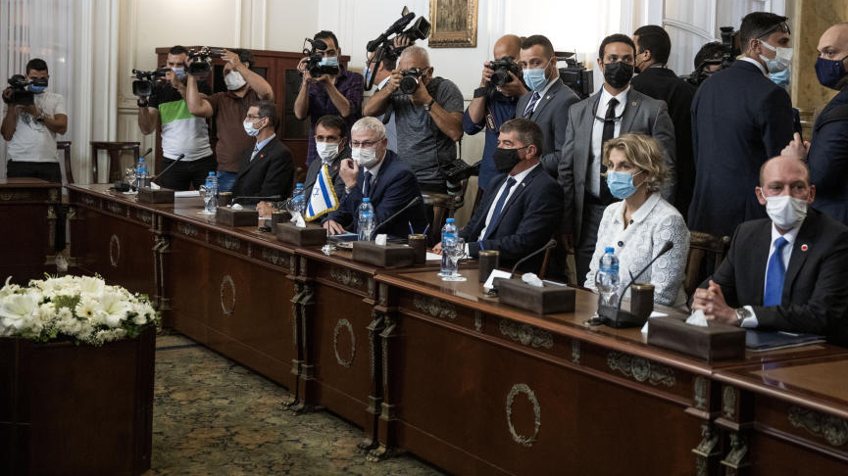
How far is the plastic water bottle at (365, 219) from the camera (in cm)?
408.2
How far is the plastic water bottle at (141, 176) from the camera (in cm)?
589.1
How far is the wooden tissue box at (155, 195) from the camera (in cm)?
562.1
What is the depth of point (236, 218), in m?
4.78
